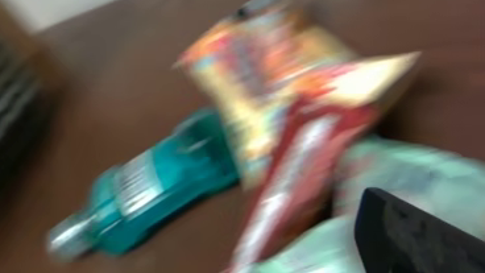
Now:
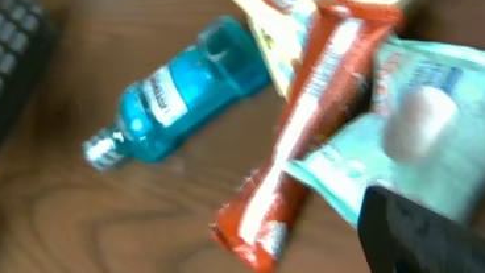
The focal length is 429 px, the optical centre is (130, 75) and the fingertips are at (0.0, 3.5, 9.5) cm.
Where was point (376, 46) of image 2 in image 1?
[345, 147]
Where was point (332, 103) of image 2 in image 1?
[299, 204]
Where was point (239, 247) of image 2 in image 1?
out of view
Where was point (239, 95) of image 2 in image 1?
[210, 191]
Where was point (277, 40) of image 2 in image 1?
[247, 136]
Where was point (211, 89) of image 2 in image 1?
[182, 181]
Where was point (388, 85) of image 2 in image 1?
[356, 187]
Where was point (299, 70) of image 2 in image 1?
[268, 167]
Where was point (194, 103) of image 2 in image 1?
[163, 195]
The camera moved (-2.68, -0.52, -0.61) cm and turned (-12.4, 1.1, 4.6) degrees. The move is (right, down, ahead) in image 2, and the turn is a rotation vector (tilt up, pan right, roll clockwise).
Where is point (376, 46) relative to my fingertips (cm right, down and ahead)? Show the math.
Match in image 1: (345, 147)
Lens distortion: small
Without the rotation = (345, 147) rotated by (12.4, -1.1, -4.6) degrees = (334, 37)
Shift in x = 334 - 376 = -42 px
Pixels from centre = 334 - 130 = 204 px
Depth = (focal length * move right - pixels from centre * move ahead) / shift = (429 * (-2.68) - 204 * (-0.61)) / (-42) = (-1149.72 - (-124.44)) / (-42) = -1025.28 / (-42) = 24.4 cm
Right of the camera: about 14.1 cm
Down from the camera: about -1.7 cm
Offset = (right, down, depth) - fingertips = (14.1, -1.7, 24.4) - (0.0, 3.5, 9.5) = (14.1, -5.2, 14.9) cm
Between the fingers? no
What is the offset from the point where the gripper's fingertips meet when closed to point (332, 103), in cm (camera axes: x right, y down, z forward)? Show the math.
Match in image 1: (299, 204)
Lens distortion: small
Without the rotation = (299, 204) rotated by (12.4, -1.1, -4.6) degrees = (289, 94)
Shift in x = 289 - 332 = -43 px
Pixels from centre = 289 - 130 = 159 px
Depth = (focal length * move right - pixels from centre * move ahead) / shift = (429 * (-2.68) - 159 * (-0.61)) / (-43) = (-1149.72 - (-96.99)) / (-43) = -1052.73 / (-43) = 24.5 cm
Right of the camera = (x - centre x) * depth / focal length = (332 - 130) * 24.5 / 429 = 11.5 cm
Down from the camera = (y - centre y) * depth / focal length = (103 - 75) * 24.5 / 429 = 1.6 cm
Offset = (right, down, depth) - fingertips = (11.5, 1.6, 24.5) - (0.0, 3.5, 9.5) = (11.5, -1.9, 15.0) cm
Between the fingers? no
